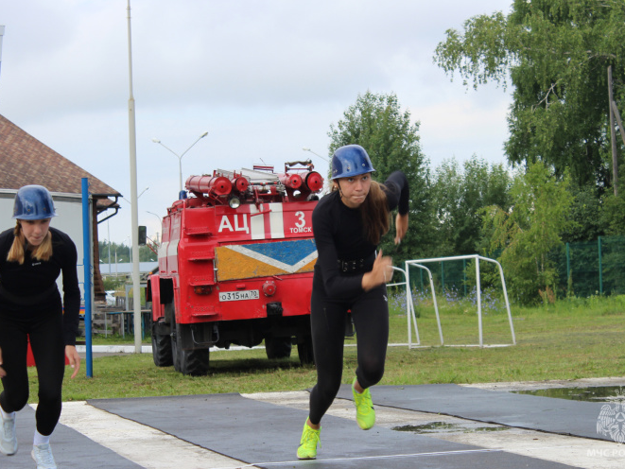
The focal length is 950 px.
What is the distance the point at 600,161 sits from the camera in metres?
47.8

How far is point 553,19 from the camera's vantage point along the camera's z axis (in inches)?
1778

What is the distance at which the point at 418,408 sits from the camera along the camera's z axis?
9.01 m

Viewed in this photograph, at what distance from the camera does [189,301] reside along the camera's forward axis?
569 inches

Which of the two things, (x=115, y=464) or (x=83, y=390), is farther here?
(x=83, y=390)

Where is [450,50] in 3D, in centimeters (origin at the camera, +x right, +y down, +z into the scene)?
(637, -849, 4414)

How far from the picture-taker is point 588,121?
45.5 metres

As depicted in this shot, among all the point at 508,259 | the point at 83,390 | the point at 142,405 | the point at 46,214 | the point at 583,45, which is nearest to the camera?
the point at 46,214

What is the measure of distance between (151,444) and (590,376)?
629cm

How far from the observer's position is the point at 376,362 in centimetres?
609

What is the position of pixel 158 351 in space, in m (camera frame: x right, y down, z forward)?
(-2.85, 2.16, 17.58)

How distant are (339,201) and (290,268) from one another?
881 centimetres

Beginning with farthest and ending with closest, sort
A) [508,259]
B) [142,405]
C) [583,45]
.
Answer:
[583,45]
[508,259]
[142,405]

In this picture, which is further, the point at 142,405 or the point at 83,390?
the point at 83,390

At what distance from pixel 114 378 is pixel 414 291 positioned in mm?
24693

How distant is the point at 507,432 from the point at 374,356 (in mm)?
1826

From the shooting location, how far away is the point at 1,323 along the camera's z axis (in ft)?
20.3

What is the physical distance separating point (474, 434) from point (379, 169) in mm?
45831

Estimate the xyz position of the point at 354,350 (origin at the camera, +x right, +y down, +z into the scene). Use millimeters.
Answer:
(914, 2545, 20967)

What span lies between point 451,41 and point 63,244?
131 feet

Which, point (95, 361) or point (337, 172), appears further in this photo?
point (95, 361)

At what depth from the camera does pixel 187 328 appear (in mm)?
14783

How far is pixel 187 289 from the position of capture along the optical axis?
1446cm
